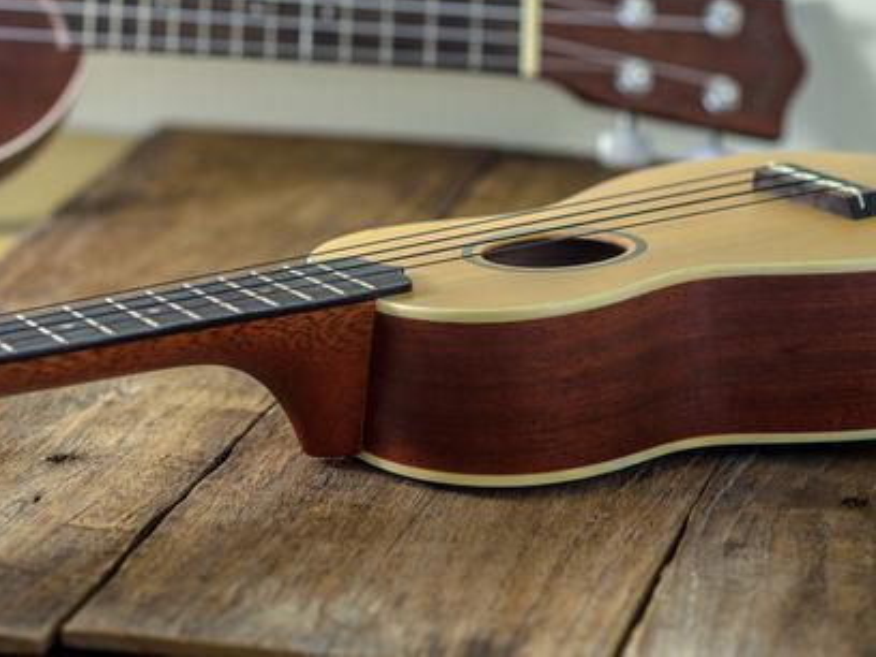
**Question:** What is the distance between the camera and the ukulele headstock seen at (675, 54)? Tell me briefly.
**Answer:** About 49.4 in.

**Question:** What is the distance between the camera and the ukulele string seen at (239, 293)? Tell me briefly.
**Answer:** Somewhere near 37.4 in.

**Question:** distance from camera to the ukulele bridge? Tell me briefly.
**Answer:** Depth: 40.9 in.

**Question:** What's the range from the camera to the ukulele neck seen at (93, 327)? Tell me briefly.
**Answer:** It's roughly 36.1 in from the lens.

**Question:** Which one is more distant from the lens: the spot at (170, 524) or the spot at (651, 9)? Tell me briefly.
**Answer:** That's the spot at (651, 9).

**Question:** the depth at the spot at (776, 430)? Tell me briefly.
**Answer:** It's 39.0 in away.

